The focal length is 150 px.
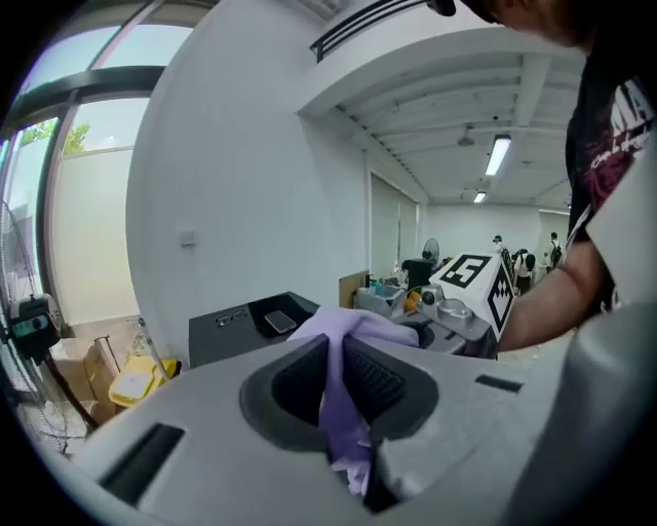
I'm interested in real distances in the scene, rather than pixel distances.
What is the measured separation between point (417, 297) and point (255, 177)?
2313 millimetres

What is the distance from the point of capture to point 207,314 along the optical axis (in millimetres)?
617

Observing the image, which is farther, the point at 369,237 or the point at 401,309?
the point at 369,237

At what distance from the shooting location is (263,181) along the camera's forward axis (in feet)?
3.271

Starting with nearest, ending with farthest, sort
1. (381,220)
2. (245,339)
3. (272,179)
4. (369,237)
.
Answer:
(245,339)
(272,179)
(369,237)
(381,220)

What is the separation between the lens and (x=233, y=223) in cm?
89.8

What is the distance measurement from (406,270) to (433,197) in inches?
130.00

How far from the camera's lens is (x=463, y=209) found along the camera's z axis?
4132mm

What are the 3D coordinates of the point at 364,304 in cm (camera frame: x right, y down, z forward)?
(40.0, 53.4, 177.8)

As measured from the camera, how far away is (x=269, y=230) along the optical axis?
1090 millimetres

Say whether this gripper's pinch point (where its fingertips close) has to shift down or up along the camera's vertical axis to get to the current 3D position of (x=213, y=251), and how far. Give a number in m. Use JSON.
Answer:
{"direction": "up", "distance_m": 0.107}

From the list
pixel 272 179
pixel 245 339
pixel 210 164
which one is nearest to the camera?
pixel 245 339

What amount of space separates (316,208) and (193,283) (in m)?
1.135

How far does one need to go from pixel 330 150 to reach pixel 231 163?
101.0 cm

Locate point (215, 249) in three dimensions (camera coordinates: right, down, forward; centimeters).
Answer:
(-72.5, -6.7, 83.2)

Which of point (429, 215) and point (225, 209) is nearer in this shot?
point (225, 209)

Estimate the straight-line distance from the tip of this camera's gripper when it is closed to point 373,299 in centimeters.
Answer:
169.2

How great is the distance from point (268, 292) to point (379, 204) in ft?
7.674

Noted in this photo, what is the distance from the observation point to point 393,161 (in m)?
2.332

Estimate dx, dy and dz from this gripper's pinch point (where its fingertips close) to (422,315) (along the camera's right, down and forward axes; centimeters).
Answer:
(10.5, 1.6, 6.0)

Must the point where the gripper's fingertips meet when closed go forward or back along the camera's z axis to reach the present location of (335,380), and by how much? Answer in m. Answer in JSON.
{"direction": "back", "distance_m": 0.023}

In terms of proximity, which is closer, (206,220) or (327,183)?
(206,220)

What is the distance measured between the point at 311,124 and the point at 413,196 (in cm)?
378.0

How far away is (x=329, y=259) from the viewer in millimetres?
1587

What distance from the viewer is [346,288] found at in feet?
5.979

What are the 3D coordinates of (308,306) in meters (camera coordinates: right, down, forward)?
(-0.113, 0.231, 0.739)

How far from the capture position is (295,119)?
1067 millimetres
